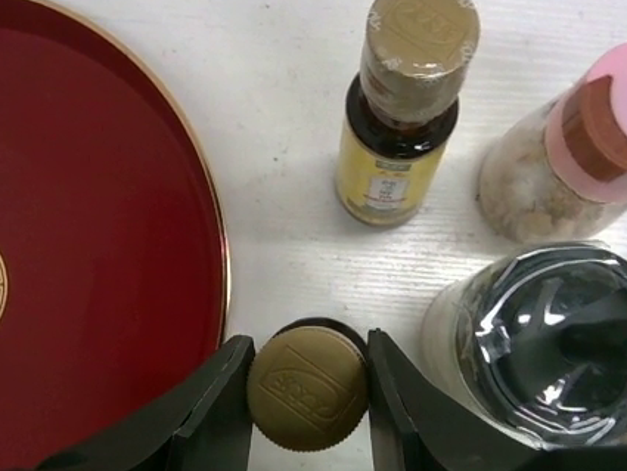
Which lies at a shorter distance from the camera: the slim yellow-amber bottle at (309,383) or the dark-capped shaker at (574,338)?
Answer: the slim yellow-amber bottle
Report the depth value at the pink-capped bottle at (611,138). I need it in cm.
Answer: about 18.3 cm
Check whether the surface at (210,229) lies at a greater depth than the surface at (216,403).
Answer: yes
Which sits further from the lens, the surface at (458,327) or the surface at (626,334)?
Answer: the surface at (458,327)
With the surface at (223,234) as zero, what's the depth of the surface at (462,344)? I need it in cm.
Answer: about -8.4 cm
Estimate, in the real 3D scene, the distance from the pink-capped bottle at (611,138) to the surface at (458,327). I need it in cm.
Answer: about 7.8 cm
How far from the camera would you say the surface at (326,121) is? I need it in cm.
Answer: about 30.0 cm
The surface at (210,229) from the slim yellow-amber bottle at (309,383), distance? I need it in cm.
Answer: about 16.3 cm
